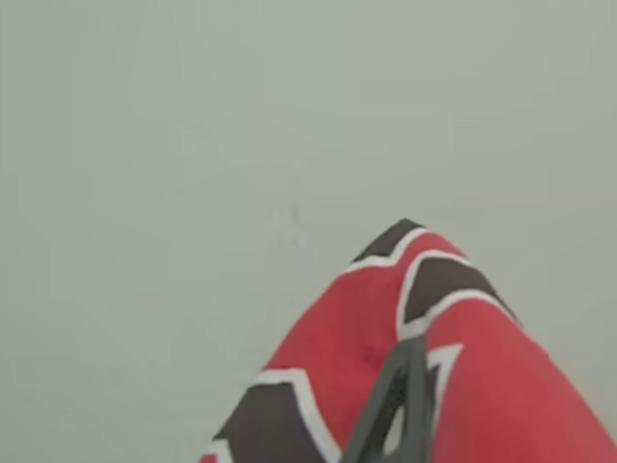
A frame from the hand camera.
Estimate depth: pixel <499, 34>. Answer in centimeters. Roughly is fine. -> 60 centimeters
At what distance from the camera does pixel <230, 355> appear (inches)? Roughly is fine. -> 25 inches
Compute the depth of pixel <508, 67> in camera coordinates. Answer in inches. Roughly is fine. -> 24 inches
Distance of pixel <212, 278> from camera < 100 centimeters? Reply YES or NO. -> YES
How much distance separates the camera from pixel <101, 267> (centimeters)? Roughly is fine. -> 65 centimeters
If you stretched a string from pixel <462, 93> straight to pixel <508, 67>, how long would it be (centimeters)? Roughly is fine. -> 4 centimeters
